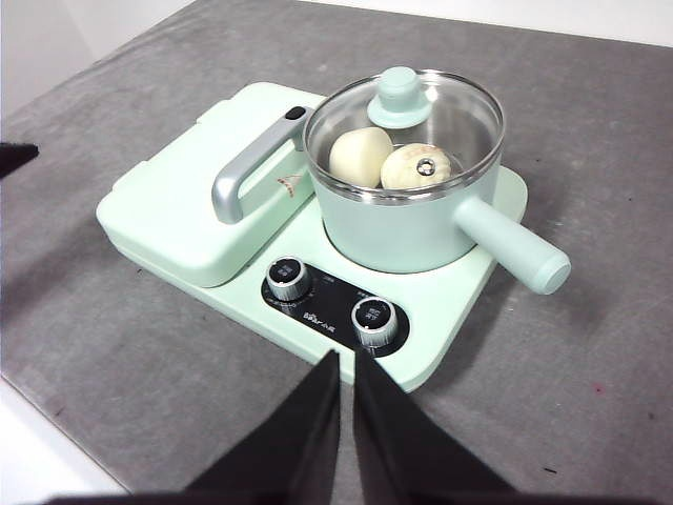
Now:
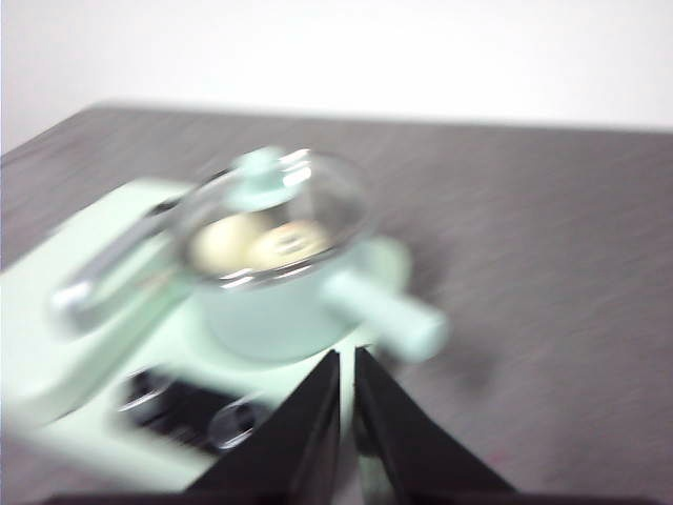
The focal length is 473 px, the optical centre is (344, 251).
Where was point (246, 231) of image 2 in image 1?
[378, 147]
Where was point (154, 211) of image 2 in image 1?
[288, 114]
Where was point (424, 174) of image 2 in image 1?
[556, 94]
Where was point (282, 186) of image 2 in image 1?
[418, 107]
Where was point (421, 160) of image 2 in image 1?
[555, 78]
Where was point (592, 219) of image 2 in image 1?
out of view
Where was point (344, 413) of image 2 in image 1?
[449, 327]
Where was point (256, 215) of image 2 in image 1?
[388, 131]
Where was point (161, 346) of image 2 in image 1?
[289, 242]
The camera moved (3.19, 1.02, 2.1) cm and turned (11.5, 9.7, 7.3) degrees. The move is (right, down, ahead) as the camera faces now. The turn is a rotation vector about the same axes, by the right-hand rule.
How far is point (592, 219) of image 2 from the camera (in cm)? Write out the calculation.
Match in image 1: out of view, so can't triangulate
Estimated depth ≈ 52.9 cm
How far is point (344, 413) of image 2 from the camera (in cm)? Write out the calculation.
Match in image 1: (449, 327)
Lens distortion: small
Corrected for the turn = (449, 327) rotated by (-11.5, -9.7, -7.3) degrees = (386, 416)
Disparity in x = 386 − 344 = 42 px
Pixels from centre = 386 − 344 = 42 px
Depth = (focal length × move right − pixels from centre × move ahead) ÷ disparity = (473 × 3.19 − 42 × 2.1) ÷ 42 = (1508.87 − 88.2) ÷ 42 = 1420.67 ÷ 42 = 33.8 cm
